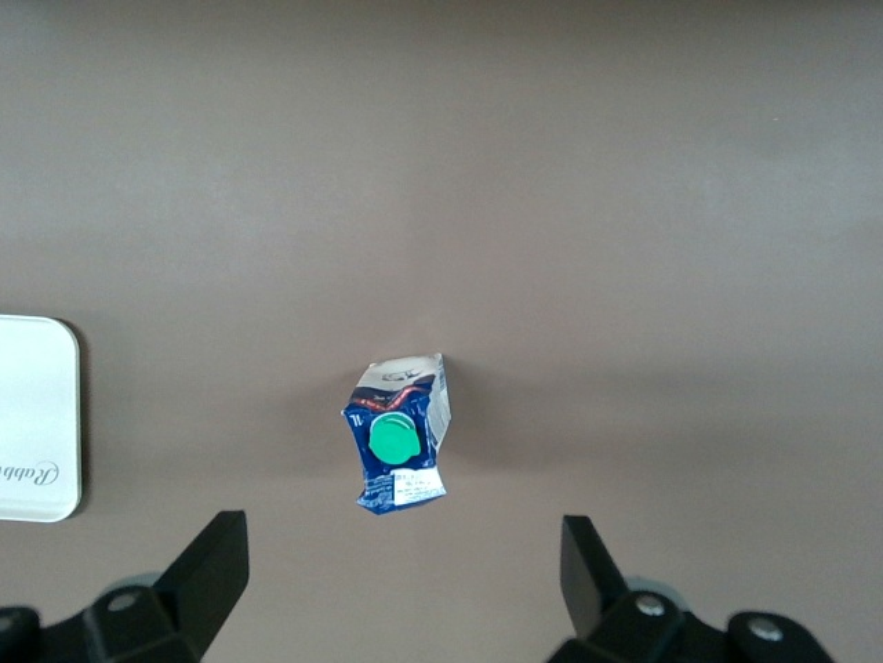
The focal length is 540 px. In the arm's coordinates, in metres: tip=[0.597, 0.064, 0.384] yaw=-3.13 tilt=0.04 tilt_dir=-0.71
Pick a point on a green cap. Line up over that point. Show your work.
Green cap: at (393, 441)
Going straight down, the gripper lands at: (437, 376)
Gap right in the picture ≈ -0.027 m
Gap up in the picture ≈ -0.028 m
Picture right, in the arm's axes = (cos(yaw), sin(yaw)) = (cos(-3.13), sin(-3.13)) = (-1.000, -0.012)
Picture up, in the arm's axes = (-sin(yaw), cos(yaw)) = (0.012, -1.000)
Move = gap right · picture right + gap up · picture up = -0.027 · (-1.000, -0.012) + (-0.028) · (0.012, -1.000) = (0.027, 0.028) m
Target = tip + move = (0.597, 0.064) + (0.027, 0.028) = (0.624, 0.092) m
Distance to move = √(0.027² + 0.028²) = 0.039 m
Lined up before the move (within 0.02 m)? 0.039 ≥ 0.02, so no
